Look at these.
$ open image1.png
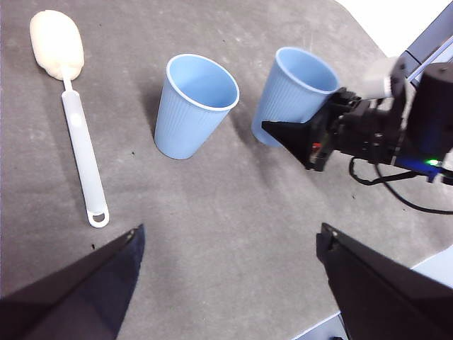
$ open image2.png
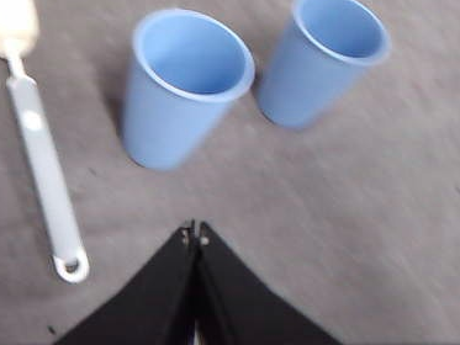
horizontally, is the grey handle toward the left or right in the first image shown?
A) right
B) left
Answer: B
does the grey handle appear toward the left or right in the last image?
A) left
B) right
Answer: A
